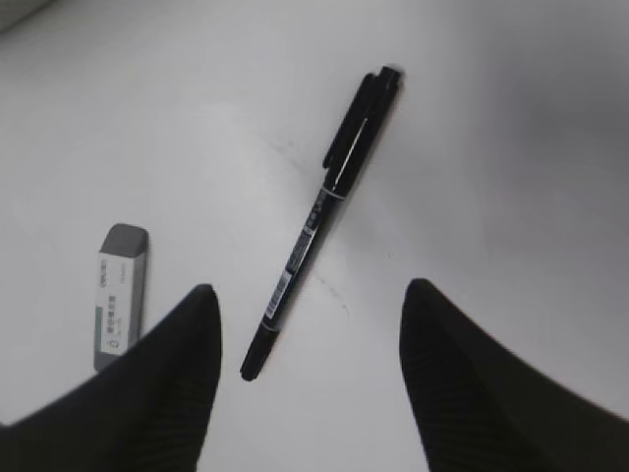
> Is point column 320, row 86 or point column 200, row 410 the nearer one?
point column 200, row 410
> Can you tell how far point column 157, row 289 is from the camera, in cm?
21.1
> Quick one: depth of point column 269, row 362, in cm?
21.2
